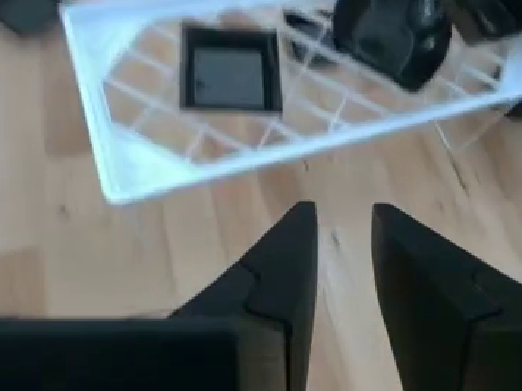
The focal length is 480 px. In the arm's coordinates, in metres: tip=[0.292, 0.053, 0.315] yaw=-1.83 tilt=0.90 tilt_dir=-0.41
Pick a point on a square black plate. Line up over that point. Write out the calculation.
Square black plate: pixel (229, 56)
Spot straight below the gripper: (245, 356)
Gap right in the picture: about -0.033 m
Gap up in the picture: about 0.154 m
Picture right, in the arm's axes = (cos(yaw), sin(yaw)) = (cos(-1.83), sin(-1.83)) = (-0.256, -0.967)
Picture up, in the arm's axes = (-sin(yaw), cos(yaw)) = (0.967, -0.256)
Move = gap right * picture right + gap up * picture up = -0.033 * (-0.256, -0.967) + 0.154 * (0.967, -0.256) = (0.157, -0.008) m
Target = tip + move = (0.292, 0.053) + (0.157, -0.008) = (0.449, 0.045) m
Distance to move = sqrt(0.157^2 + (-0.008)^2) = 0.157 m
Lined up before moving (within 0.02 m)? 0.157 >= 0.02, so no
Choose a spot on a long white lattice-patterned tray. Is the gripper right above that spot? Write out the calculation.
Long white lattice-patterned tray: pixel (493, 79)
Spot straight below the gripper: (245, 356)
Gap right in the picture: about 0.172 m
Gap up in the picture: about 0.191 m
Picture right, in the arm's axes = (cos(yaw), sin(yaw)) = (cos(-1.83), sin(-1.83)) = (-0.256, -0.967)
Picture up, in the arm's axes = (-sin(yaw), cos(yaw)) = (0.967, -0.256)
Move = gap right * picture right + gap up * picture up = 0.172 * (-0.256, -0.967) + 0.191 * (0.967, -0.256) = (0.141, -0.215) m
Target = tip + move = (0.292, 0.053) + (0.141, -0.215) = (0.433, -0.162) m
Distance to move = sqrt(0.141^2 + (-0.215)^2) = 0.257 m
Lined up (within 0.02 m)? 0.257 >= 0.02, so no
